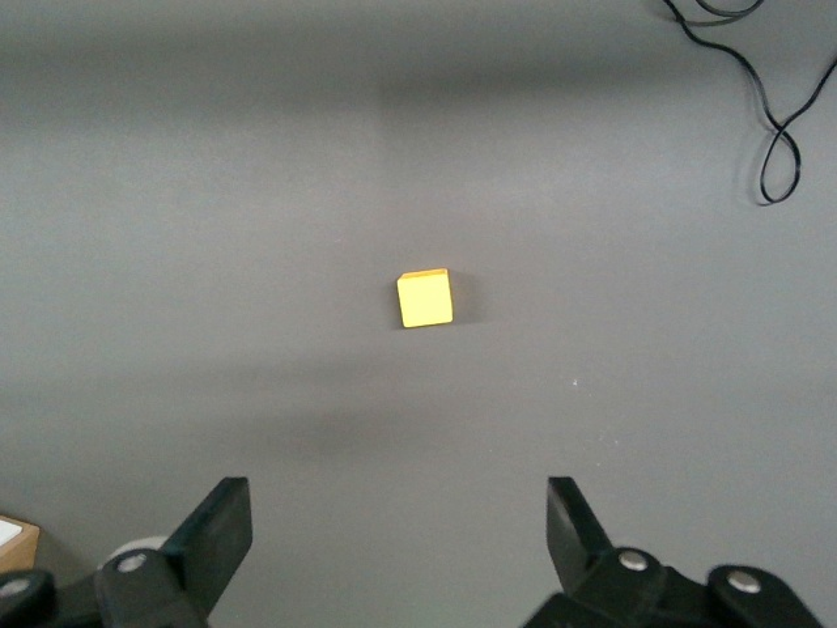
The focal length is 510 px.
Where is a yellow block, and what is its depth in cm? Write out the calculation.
Pixel: (425, 300)
Opposite edges: (421, 271), (428, 325)
Span in pixels = sqrt((428 - 421)**2 + (325 - 271)**2) = 54 px
Real span ~ 5.7 cm
Depth = focal length * real span / span in pixels = 510 * 5.7 / 54 = 53.8 cm
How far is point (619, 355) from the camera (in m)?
0.56
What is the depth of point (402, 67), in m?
0.52
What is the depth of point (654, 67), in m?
0.50
